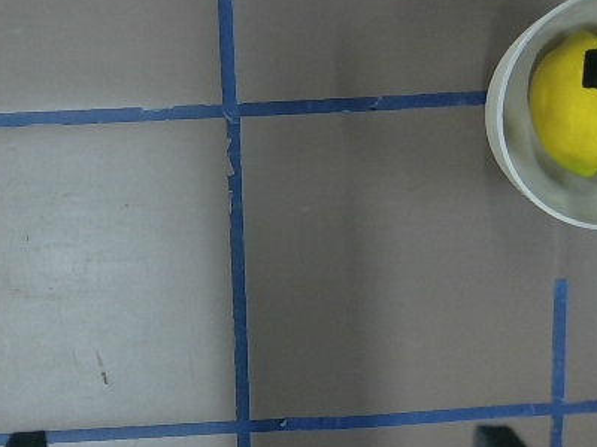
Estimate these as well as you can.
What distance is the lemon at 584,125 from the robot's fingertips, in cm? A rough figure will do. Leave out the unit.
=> 38
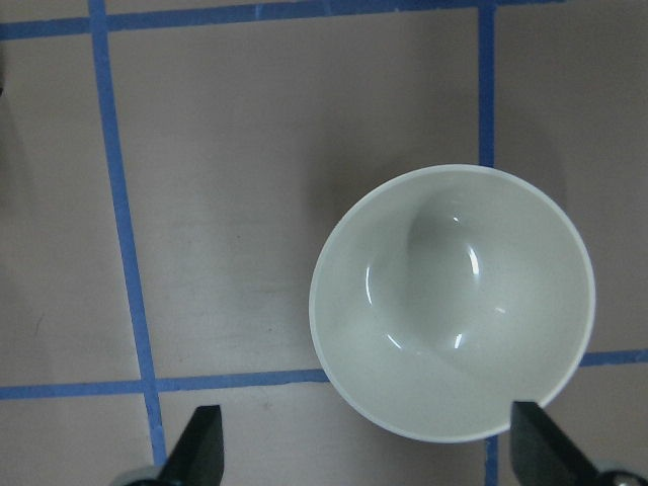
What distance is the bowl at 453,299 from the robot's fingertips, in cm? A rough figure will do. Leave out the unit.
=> 18
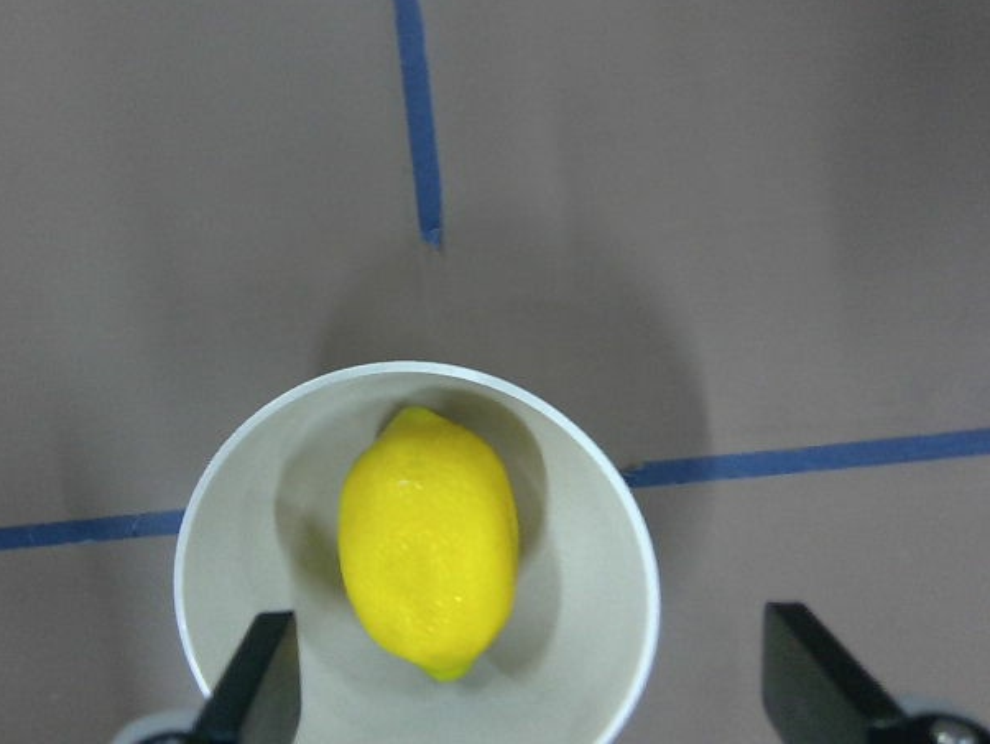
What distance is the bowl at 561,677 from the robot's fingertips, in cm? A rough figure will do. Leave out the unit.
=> 13
